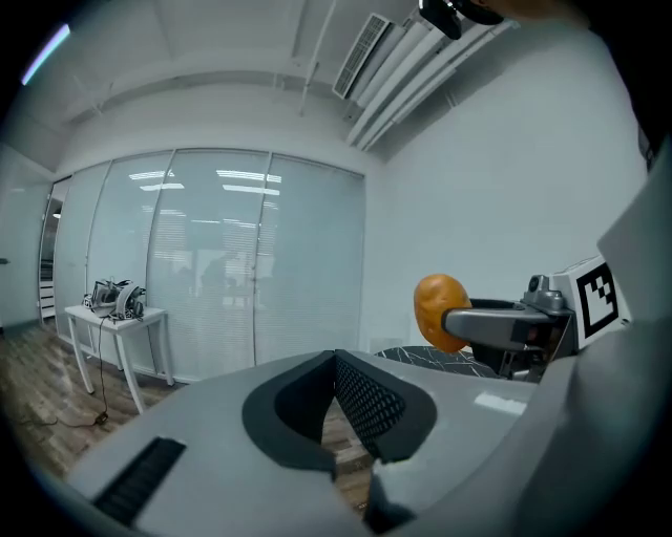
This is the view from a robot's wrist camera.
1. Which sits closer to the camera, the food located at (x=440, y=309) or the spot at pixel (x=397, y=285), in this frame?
the food located at (x=440, y=309)
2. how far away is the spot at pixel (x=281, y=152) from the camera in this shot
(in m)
1.4 m
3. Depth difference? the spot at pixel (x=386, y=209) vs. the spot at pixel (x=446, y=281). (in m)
1.6 m
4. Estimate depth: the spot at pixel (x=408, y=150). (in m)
1.4 m
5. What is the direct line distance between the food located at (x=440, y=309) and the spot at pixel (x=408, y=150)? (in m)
2.0 m
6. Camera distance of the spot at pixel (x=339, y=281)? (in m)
1.6 m
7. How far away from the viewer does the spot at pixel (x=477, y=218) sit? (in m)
0.8 m
